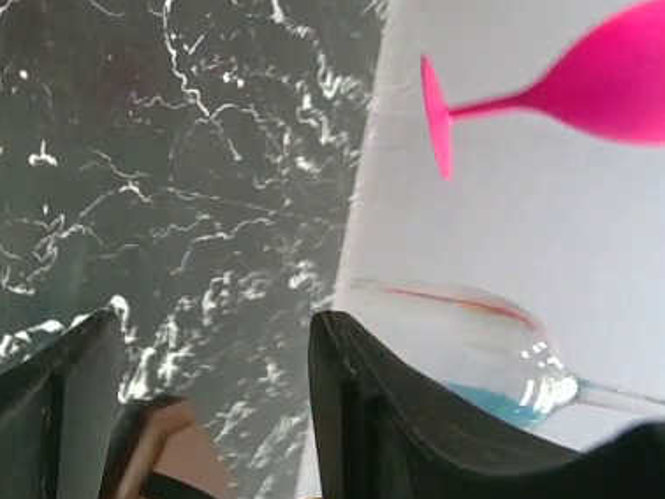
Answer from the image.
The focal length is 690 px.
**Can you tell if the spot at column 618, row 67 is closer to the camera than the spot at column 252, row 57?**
Yes

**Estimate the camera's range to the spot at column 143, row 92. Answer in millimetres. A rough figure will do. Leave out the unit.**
298

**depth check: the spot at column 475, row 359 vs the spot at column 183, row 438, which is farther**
spot at column 183, row 438

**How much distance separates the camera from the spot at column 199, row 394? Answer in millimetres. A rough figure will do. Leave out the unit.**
435

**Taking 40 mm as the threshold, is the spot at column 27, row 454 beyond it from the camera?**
Yes

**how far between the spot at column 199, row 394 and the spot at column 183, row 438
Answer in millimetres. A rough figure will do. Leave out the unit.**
56

